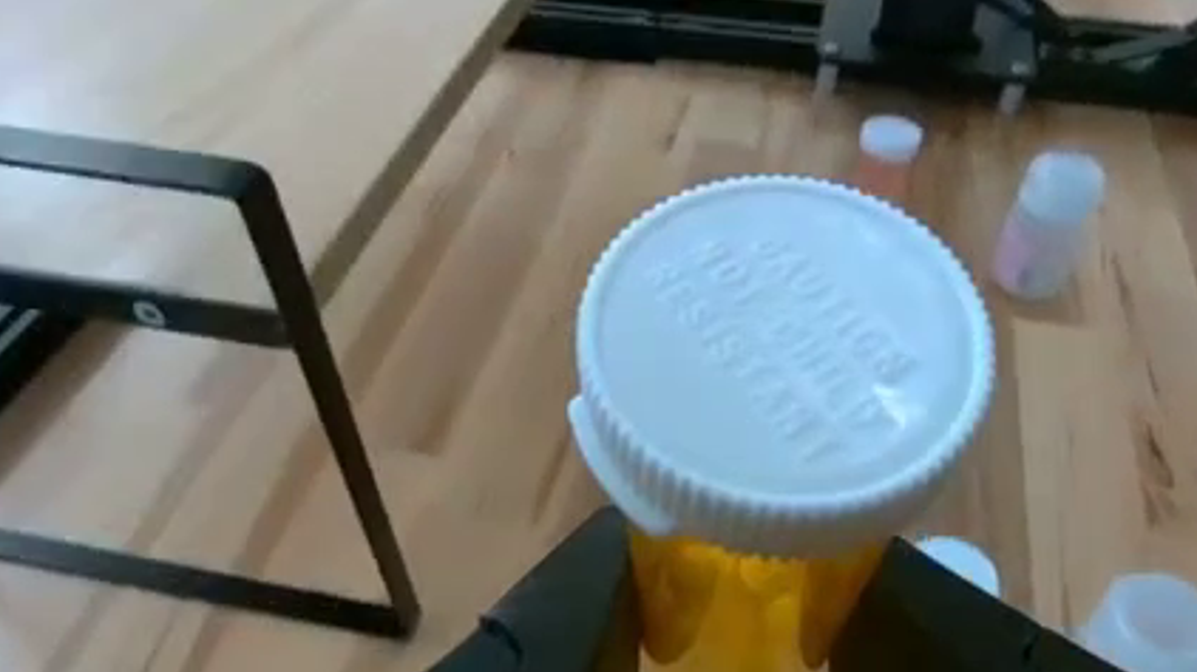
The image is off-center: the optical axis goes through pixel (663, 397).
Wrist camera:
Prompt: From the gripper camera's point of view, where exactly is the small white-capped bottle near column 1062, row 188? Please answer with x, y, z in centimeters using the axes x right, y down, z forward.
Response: (16.7, -8.7, 38.2)

